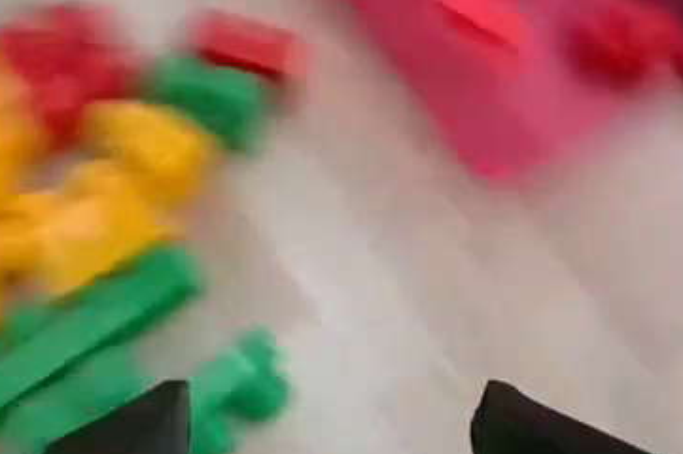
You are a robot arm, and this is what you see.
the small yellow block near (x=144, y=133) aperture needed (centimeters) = 4
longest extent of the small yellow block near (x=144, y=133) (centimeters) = 6
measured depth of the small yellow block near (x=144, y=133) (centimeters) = 30
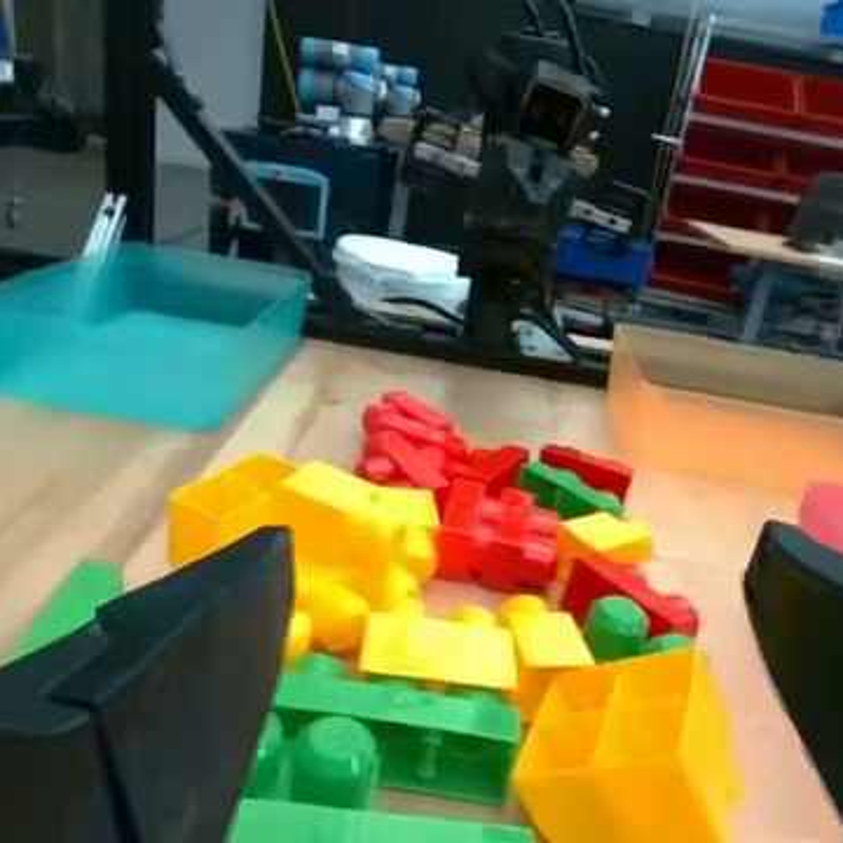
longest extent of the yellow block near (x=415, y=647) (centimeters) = 6
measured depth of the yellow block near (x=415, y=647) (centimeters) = 31
